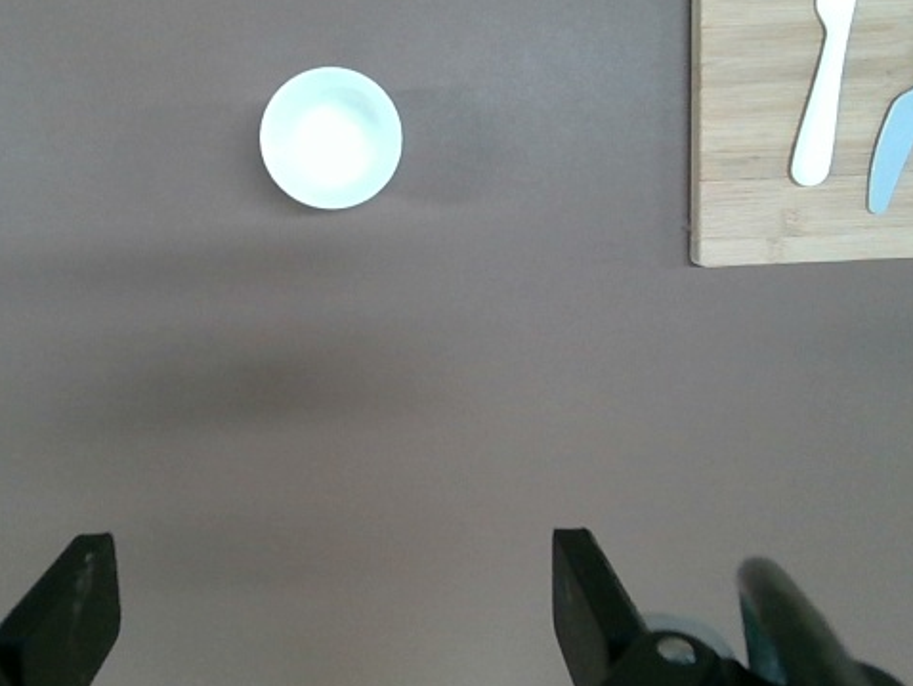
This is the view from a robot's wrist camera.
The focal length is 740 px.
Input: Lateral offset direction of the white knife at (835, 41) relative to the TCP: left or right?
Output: right
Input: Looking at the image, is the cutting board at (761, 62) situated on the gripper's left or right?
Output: right
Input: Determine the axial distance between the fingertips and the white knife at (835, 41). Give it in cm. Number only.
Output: 30.1
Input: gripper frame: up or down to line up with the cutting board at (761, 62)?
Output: up
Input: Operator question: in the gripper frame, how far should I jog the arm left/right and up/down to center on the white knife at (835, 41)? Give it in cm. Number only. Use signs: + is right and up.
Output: [29.0, 16.7]
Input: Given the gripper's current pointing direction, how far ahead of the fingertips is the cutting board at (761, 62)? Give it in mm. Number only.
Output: 304
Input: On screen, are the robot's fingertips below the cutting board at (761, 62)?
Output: yes
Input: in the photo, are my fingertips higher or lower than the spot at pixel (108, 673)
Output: higher
